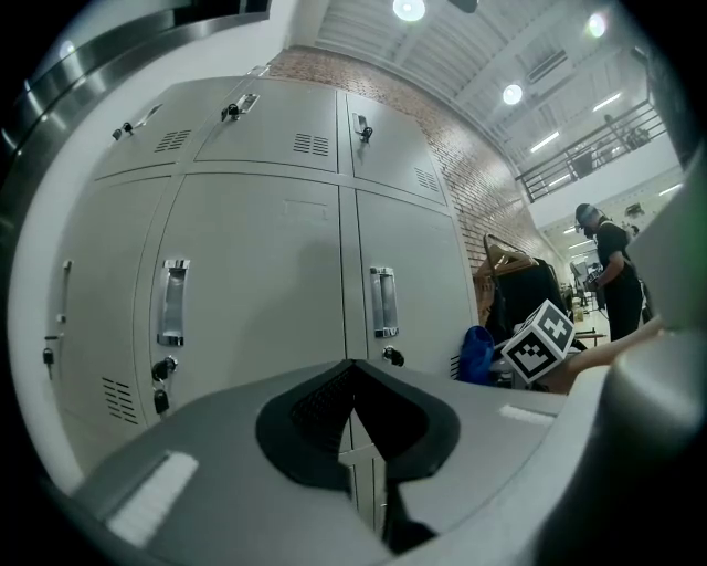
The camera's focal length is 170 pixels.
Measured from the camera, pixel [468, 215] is 1574 mm away.
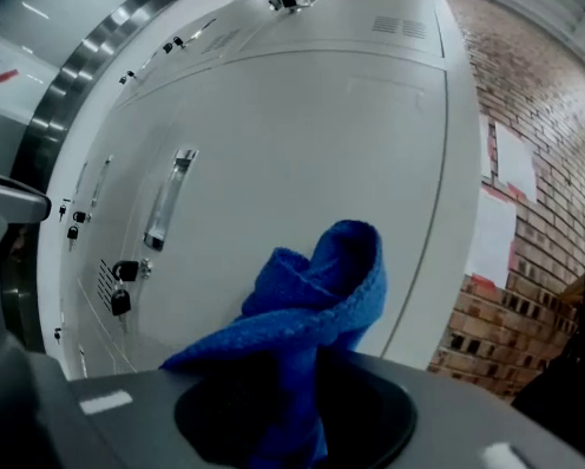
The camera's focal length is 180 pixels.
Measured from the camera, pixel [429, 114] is 104 mm away.
